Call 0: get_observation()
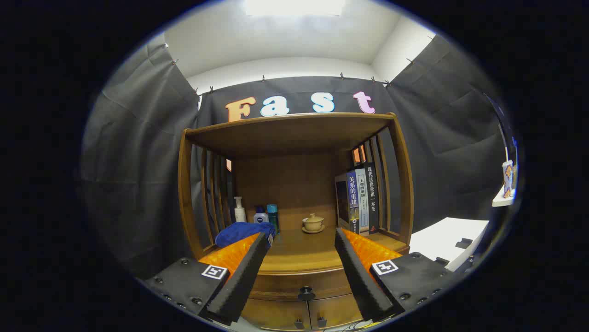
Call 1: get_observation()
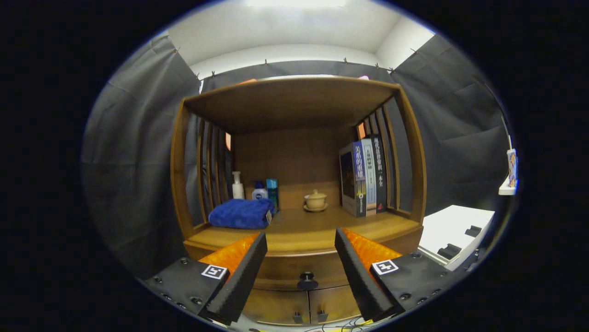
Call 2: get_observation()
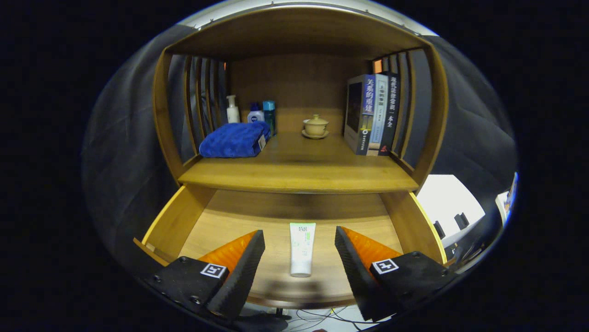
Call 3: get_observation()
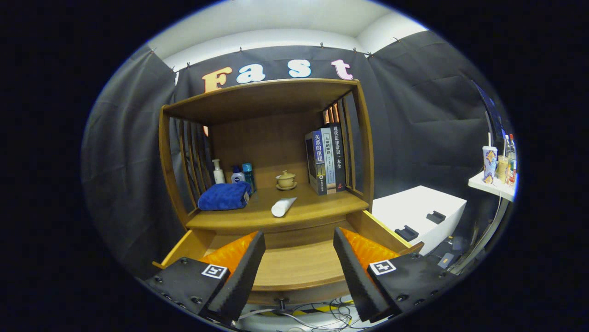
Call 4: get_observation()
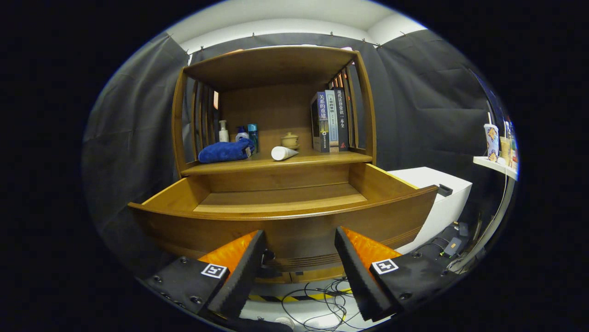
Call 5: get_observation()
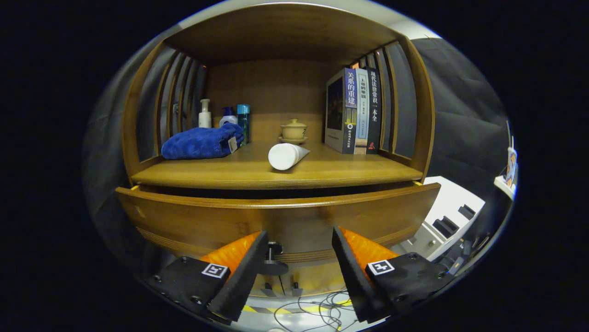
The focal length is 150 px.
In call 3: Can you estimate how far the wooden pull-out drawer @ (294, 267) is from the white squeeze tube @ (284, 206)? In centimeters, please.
19.2
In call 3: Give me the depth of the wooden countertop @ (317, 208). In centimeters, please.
41.5
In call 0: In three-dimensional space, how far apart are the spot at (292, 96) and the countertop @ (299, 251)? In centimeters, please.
127.6
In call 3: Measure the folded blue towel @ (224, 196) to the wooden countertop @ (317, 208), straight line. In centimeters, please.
30.3
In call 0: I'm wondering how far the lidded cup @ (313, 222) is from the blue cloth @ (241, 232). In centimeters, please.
26.8
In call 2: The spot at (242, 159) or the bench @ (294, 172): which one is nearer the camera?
bench @ (294, 172)
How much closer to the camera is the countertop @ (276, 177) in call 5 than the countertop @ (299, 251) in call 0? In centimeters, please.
19.7
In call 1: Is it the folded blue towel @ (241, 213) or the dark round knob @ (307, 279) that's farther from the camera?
folded blue towel
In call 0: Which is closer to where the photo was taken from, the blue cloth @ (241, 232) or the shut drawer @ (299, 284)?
shut drawer
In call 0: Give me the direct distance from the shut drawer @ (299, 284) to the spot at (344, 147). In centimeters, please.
58.5
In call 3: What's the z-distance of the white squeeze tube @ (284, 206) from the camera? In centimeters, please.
39.2
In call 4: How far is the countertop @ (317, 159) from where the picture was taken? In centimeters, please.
39.0
